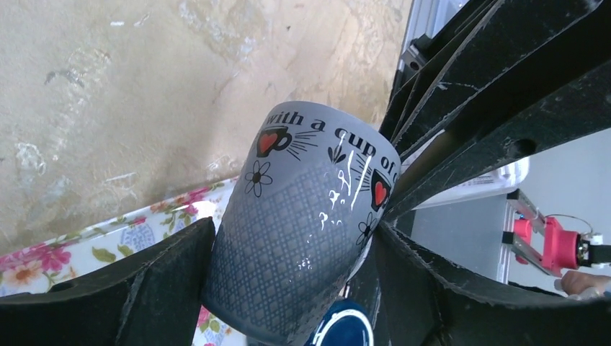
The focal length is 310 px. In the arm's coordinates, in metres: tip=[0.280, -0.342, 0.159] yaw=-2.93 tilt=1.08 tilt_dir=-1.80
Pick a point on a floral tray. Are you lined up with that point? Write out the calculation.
Floral tray: pixel (75, 254)
Going straight down, the gripper lands at: (293, 226)
Gap right in the picture ≈ -0.078 m
Gap up in the picture ≈ -0.025 m
Picture right, in the arm's axes = (cos(yaw), sin(yaw)) = (cos(-2.93), sin(-2.93)) = (-0.978, -0.210)
Picture up, in the arm's axes = (-sin(yaw), cos(yaw)) = (0.210, -0.978)
Move = gap right * picture right + gap up * picture up = -0.078 * (-0.978, -0.210) + (-0.025) * (0.210, -0.978) = (0.071, 0.041) m
New position = tip + move = (0.280, -0.342) + (0.071, 0.041) = (0.351, -0.301) m
Distance to move = sqrt(0.071^2 + 0.041^2) = 0.082 m
Lined up (within 0.02 m)? 0.082 >= 0.02, so no
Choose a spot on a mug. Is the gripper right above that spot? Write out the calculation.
Mug: pixel (319, 176)
Going straight down, the gripper lands at: (293, 226)
Gap right in the picture ≈ -0.013 m, ignoring height (the point only appears right of the landing spot because of the viewpoint)
Gap up in the picture ≈ 0.021 m
Picture right, in the arm's axes = (cos(yaw), sin(yaw)) = (cos(-2.93), sin(-2.93)) = (-0.978, -0.210)
Picture up, in the arm's axes = (-sin(yaw), cos(yaw)) = (0.210, -0.978)
Move = gap right * picture right + gap up * picture up = -0.013 * (-0.978, -0.210) + 0.021 * (0.210, -0.978) = (0.017, -0.018) m
New position = tip + move = (0.280, -0.342) + (0.017, -0.018) = (0.297, -0.360) m
Distance to move = sqrt(0.017^2 + (-0.018)^2) = 0.025 m
Lined up (within 0.02 m)? 0.025 >= 0.02, so no
